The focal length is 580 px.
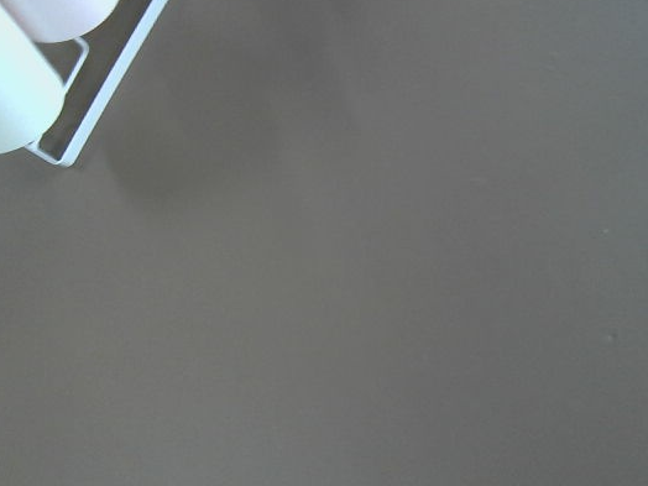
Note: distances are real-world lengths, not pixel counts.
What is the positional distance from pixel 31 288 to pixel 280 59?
9.52 inches

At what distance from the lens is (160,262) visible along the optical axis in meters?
0.41

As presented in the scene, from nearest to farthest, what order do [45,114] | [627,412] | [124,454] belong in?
[45,114]
[627,412]
[124,454]

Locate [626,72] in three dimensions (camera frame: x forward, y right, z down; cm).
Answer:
(38.1, 20.5, -11.6)

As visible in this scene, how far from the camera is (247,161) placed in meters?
0.41

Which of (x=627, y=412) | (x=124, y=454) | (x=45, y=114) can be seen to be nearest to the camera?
(x=45, y=114)

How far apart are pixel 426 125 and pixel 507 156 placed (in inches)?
2.34

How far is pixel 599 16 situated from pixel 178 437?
0.41m

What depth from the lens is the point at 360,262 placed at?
39.8cm

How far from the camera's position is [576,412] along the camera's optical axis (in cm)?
38.1

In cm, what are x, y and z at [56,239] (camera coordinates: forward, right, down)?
(41.9, -19.2, -0.3)

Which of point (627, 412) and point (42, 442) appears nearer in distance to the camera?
point (627, 412)

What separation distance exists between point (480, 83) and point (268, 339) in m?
0.23

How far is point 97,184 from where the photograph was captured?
416mm

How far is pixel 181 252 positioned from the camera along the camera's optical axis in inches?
16.13

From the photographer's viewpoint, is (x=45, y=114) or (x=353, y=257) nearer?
(x=45, y=114)

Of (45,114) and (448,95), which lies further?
(448,95)

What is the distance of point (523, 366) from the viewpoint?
38.6cm

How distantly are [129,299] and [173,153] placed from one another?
0.11 meters

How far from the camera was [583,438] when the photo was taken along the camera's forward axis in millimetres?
381

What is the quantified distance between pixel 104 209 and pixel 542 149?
30.9cm

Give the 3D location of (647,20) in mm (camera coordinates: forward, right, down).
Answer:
(380, 220, -151)

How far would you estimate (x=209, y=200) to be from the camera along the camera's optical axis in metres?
0.41
